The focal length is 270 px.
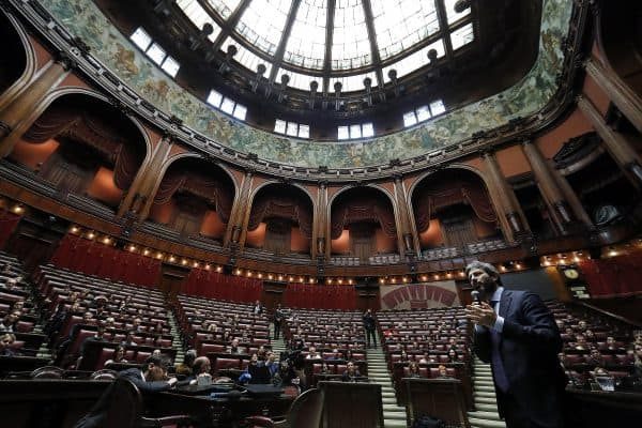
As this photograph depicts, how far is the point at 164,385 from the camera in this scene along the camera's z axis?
104 inches

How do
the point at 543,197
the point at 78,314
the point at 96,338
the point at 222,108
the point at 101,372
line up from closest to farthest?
the point at 101,372 → the point at 96,338 → the point at 78,314 → the point at 543,197 → the point at 222,108

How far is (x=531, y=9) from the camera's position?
47.1 feet

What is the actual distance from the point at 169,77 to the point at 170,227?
345 inches

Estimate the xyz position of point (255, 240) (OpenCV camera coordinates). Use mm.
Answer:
(-4582, 1825, 18922)

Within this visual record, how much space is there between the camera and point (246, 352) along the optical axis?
7.10 meters

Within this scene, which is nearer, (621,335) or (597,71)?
(621,335)

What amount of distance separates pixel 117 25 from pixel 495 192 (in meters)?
21.5

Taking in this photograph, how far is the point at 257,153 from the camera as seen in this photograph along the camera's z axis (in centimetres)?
1841

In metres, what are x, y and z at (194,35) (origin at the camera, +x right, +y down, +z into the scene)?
(-7.79, -10.95, 16.70)

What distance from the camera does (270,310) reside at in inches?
570

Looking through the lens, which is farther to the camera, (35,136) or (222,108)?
(222,108)

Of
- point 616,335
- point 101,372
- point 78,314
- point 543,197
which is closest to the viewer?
point 101,372

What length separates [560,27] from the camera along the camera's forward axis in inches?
465

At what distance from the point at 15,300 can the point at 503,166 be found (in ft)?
63.8

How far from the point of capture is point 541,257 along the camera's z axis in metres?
12.1

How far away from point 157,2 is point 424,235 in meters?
21.1

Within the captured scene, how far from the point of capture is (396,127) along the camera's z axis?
20.1 metres

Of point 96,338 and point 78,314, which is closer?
point 96,338

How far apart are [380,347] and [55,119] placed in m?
16.6

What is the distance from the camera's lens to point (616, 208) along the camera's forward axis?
11148mm

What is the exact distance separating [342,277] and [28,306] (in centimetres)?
1242

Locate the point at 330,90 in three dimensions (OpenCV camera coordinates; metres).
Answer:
(0.72, -9.78, 21.50)
